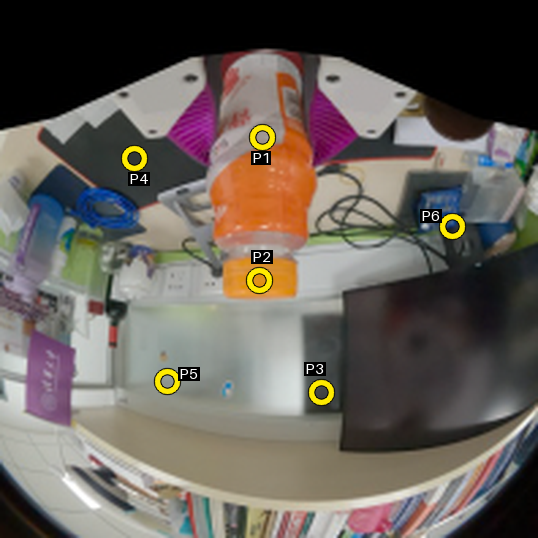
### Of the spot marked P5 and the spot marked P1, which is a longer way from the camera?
spot marked P5

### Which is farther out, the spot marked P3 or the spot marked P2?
spot marked P3

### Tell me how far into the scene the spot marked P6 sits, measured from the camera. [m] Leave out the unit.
0.395

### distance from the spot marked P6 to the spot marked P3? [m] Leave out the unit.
0.461

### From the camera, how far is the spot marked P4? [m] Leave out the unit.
0.294

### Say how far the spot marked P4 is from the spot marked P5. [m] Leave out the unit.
0.544

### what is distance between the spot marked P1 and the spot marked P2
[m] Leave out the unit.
0.061

